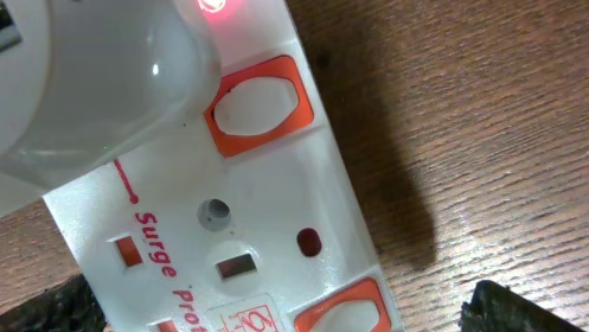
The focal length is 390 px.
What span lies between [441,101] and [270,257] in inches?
2.33

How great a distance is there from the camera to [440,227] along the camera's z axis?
0.358 ft

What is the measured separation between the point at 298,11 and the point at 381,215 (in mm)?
59

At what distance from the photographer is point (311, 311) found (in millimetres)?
92

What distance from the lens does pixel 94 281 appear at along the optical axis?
0.301 feet

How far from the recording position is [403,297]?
115mm

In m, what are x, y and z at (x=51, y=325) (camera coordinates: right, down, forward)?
(-0.048, 0.032, 0.076)

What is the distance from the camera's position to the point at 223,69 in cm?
8.0

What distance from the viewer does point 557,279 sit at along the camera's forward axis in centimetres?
11.2

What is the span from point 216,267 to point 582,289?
0.345 feet

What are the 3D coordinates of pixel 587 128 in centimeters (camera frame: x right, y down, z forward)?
(7.7, -1.0, 10.1)

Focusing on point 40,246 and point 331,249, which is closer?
point 331,249

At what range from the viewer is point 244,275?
9.1 centimetres

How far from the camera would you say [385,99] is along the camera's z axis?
101 mm

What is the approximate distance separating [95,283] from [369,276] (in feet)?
0.215

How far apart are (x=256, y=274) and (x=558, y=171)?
85mm

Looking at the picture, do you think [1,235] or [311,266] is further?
[1,235]

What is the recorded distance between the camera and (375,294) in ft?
0.305

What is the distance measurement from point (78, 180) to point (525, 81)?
111 mm

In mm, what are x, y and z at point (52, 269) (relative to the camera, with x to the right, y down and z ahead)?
(-77, 33, 121)
